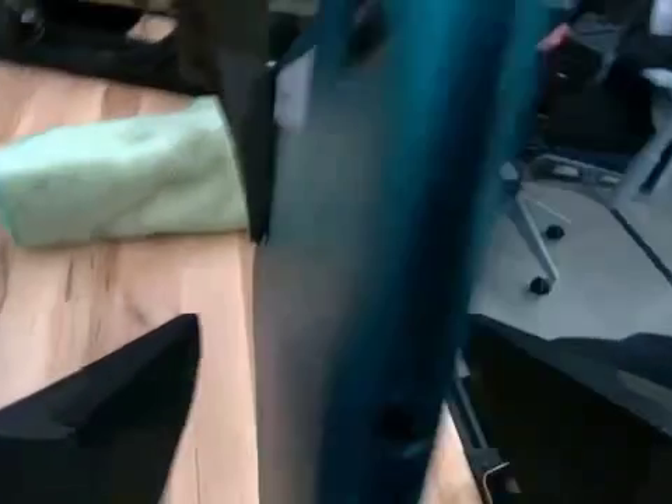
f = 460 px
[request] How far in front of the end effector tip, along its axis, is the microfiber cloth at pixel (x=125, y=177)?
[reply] 21.5 centimetres
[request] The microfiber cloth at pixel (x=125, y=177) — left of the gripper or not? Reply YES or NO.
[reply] YES
